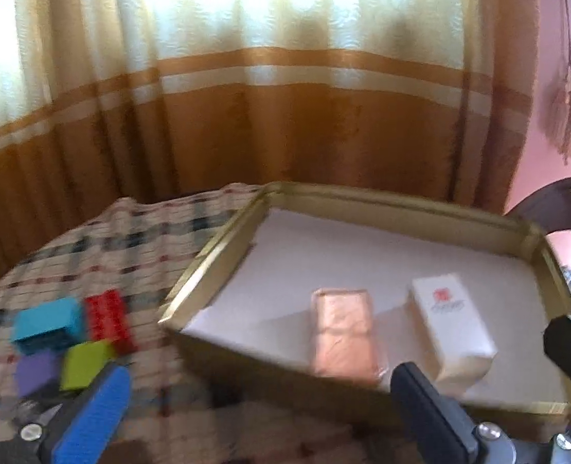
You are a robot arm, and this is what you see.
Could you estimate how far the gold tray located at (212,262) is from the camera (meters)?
About 0.241m.
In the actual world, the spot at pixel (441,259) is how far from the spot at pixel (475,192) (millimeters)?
It's about 281mm.
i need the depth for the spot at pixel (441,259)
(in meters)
Maybe 0.272m.
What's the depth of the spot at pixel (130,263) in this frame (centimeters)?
Approximately 30.7cm.
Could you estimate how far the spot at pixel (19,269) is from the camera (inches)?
11.3in, roughly.
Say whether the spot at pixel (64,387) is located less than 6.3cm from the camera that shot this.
No.
